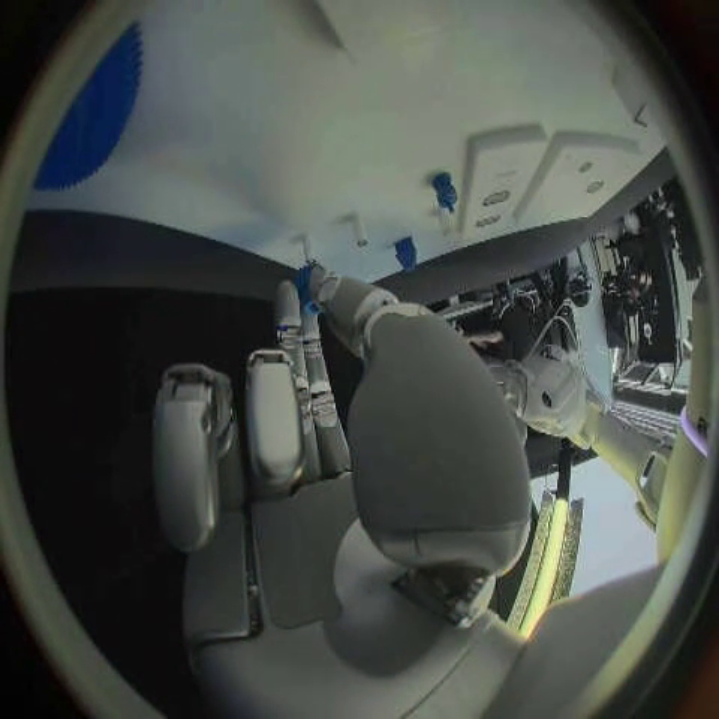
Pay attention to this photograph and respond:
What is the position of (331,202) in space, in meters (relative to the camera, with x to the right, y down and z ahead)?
(-0.015, -0.087, 0.124)

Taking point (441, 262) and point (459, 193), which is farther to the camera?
point (441, 262)

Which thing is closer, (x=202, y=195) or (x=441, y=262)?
(x=202, y=195)

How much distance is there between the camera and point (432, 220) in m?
0.172

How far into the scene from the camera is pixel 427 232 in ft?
0.638

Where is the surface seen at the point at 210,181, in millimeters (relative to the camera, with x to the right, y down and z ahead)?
(-73, -73, 73)

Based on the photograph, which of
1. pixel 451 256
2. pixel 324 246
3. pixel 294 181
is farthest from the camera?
pixel 451 256

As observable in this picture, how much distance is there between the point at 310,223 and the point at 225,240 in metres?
0.065

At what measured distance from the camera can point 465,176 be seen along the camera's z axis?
11.2 centimetres

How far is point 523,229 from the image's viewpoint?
197 mm

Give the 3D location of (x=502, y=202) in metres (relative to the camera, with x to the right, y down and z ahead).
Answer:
(0.134, -0.114, 0.133)

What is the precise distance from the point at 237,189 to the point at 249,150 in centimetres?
2.4

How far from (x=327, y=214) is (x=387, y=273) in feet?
0.547

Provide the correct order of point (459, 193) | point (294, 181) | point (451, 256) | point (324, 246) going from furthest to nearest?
point (451, 256) > point (324, 246) > point (459, 193) > point (294, 181)

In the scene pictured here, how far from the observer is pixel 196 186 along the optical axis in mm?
71

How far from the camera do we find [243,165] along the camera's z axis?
7.4 cm

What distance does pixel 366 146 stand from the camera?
0.279 ft

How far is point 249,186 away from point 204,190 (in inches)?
0.99

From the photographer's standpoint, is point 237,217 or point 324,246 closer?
point 237,217

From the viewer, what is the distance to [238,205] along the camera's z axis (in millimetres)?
98

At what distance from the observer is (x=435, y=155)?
0.311 ft

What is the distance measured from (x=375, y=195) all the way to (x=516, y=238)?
0.257 metres

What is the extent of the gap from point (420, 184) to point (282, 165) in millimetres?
95
